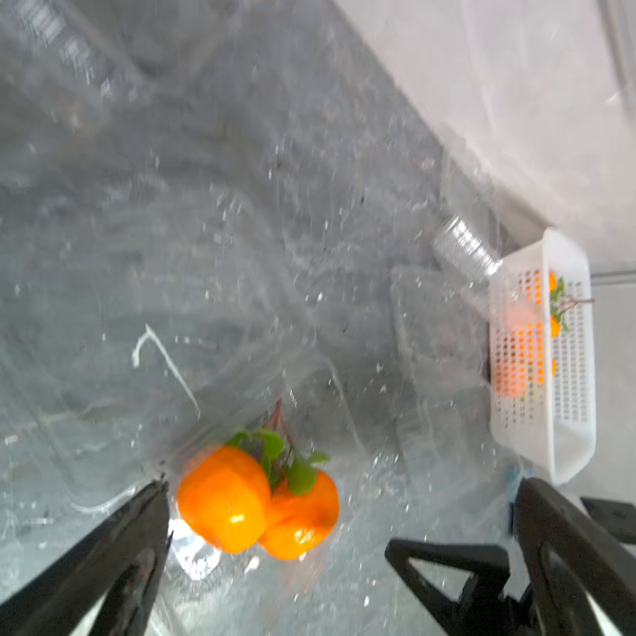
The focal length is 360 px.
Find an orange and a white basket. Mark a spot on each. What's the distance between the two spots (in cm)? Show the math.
Orange: at (222, 495), depth ≈ 20.3 cm
White basket: at (544, 407), depth ≈ 50.1 cm
Difference across the image ≈ 35.1 cm
Depth difference = 50.1 − 20.3 = 29.8 cm
Distance = √(difference across the image² + depth difference²) = √(35.1² + 29.8²) = 46.0 cm
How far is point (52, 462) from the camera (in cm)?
20.4
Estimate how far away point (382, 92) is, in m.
0.435
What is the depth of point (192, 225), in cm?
26.6
